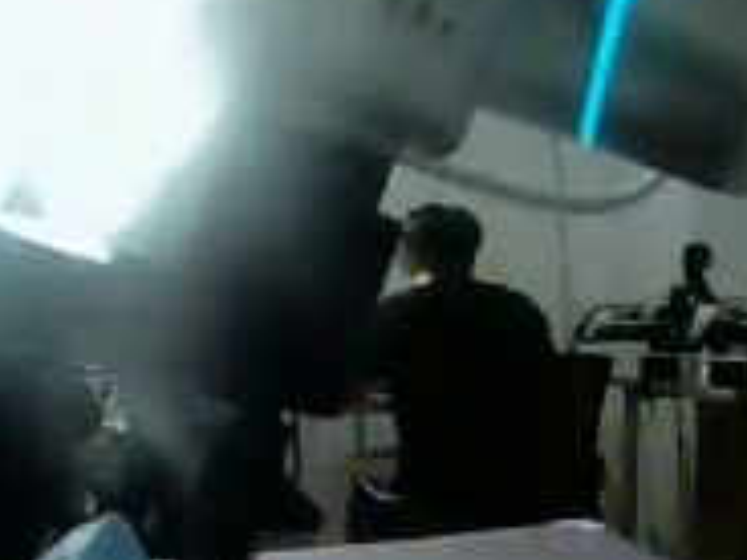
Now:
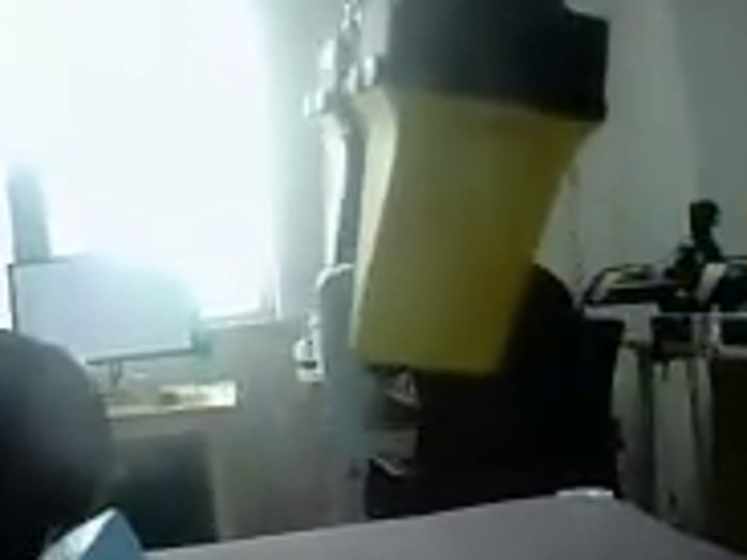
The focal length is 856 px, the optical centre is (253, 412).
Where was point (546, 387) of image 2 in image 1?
[531, 420]
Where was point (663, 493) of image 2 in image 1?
[645, 529]
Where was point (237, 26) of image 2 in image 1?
hidden
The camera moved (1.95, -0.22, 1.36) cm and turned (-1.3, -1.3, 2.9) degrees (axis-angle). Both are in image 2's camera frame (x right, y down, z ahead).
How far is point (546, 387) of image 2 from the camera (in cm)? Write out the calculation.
In image 1: (531, 420)
Lens distortion: too large to triangulate
Depth ≈ 169.1 cm
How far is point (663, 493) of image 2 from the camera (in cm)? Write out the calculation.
In image 1: (645, 529)
Lens distortion: too large to triangulate
Depth ≈ 236.0 cm
